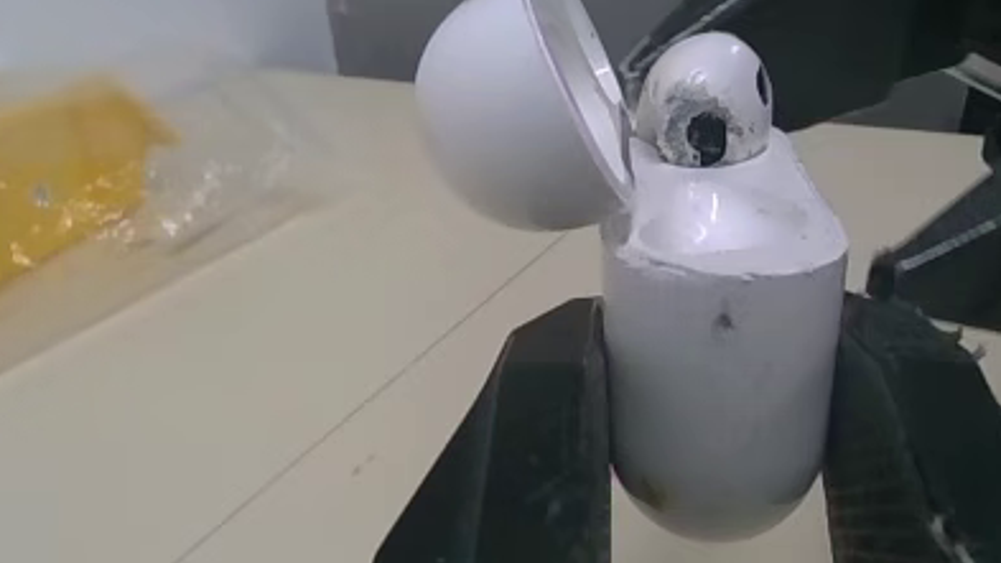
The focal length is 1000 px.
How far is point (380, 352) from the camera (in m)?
0.398
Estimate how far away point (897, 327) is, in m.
0.082
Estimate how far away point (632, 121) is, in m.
0.088
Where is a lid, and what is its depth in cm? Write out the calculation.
Location: (518, 92)
Opposite edges: (430, 150), (610, 66)
Size in the image = sqrt((610 - 430)^2 + (150 - 66)^2) = 199 px
Real size: about 1.7 cm
Depth = focal length * real size / size in the image = 1000 * 1.7 / 199 = 8.5 cm
